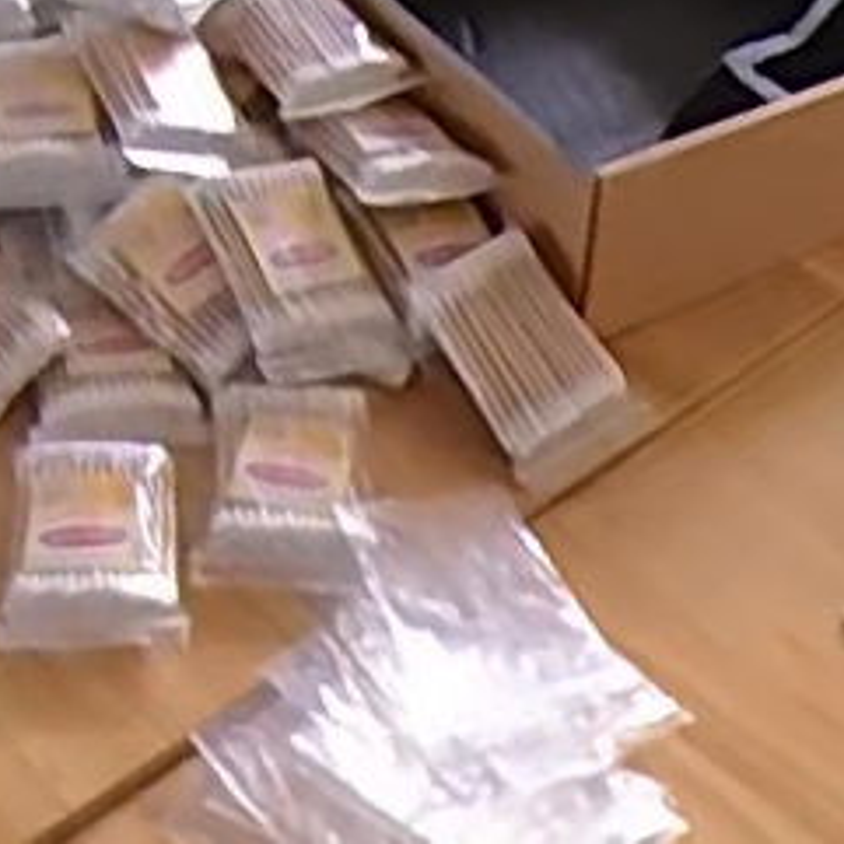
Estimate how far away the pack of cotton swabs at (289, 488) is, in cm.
68.3
